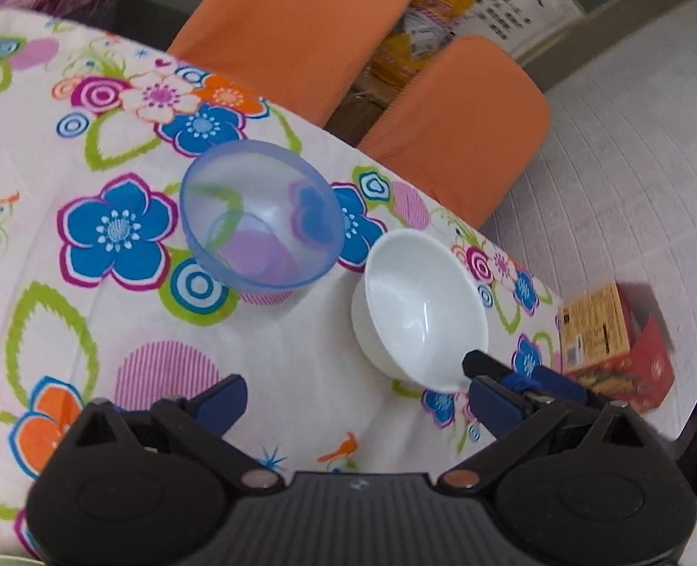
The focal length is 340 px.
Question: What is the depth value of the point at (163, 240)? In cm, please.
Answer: about 18.7 centimeters

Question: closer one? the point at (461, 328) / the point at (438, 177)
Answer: the point at (461, 328)

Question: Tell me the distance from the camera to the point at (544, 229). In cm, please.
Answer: about 81.0 centimeters

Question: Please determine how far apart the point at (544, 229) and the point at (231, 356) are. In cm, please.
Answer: about 88.2 centimeters

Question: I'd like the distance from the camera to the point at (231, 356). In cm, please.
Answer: about 18.5 centimeters

